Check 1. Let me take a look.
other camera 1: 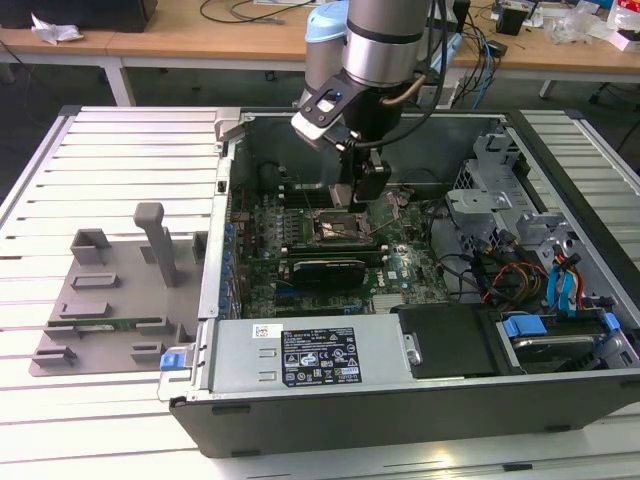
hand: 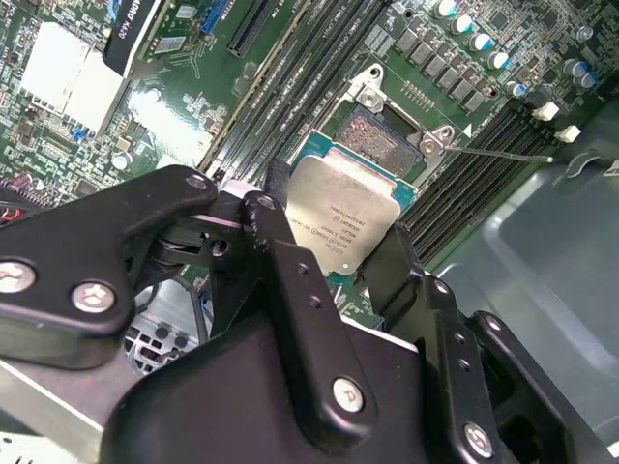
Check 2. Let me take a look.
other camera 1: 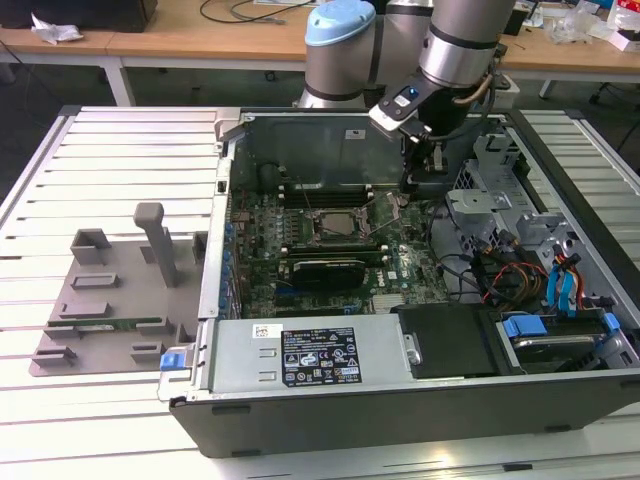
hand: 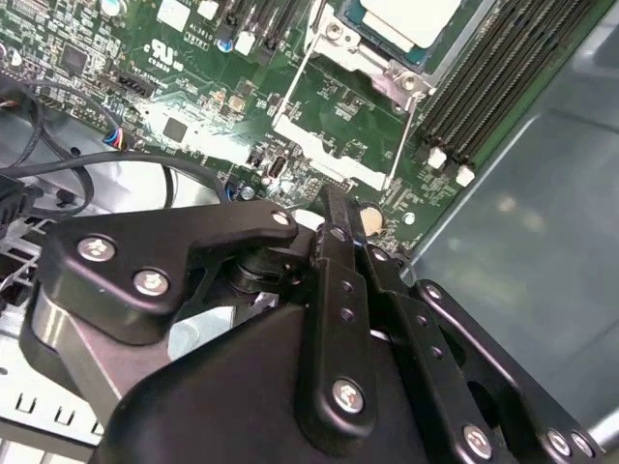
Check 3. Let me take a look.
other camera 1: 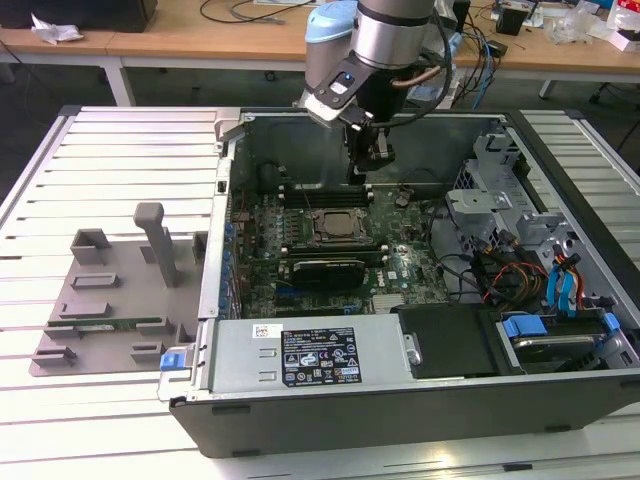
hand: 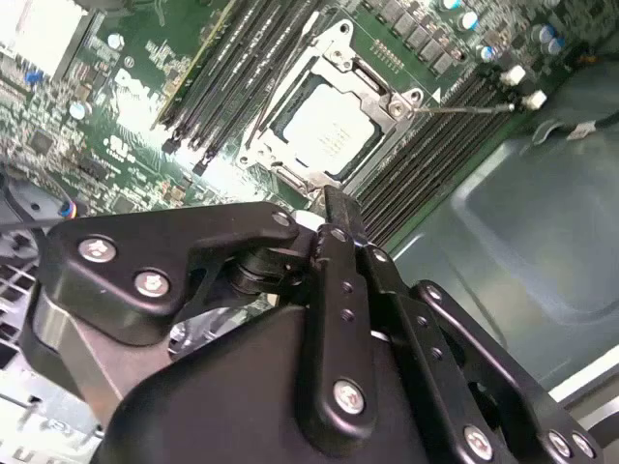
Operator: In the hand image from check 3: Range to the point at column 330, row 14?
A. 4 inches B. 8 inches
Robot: B
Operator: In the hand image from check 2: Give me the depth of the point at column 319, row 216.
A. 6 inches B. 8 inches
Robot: A
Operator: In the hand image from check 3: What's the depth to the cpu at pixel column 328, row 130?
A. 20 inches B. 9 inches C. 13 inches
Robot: B
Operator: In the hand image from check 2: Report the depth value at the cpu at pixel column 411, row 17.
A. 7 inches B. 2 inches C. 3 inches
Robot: A
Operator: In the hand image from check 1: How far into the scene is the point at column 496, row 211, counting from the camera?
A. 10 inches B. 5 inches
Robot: A
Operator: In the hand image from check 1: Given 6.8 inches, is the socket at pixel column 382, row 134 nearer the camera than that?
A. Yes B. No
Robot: B
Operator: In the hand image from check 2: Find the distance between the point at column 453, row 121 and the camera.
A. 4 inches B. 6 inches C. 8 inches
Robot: C
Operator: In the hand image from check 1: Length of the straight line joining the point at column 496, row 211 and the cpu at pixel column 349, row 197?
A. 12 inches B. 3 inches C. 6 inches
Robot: C
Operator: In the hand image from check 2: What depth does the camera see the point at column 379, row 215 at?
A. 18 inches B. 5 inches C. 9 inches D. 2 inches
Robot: C
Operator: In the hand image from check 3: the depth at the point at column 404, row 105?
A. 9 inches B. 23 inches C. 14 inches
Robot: A
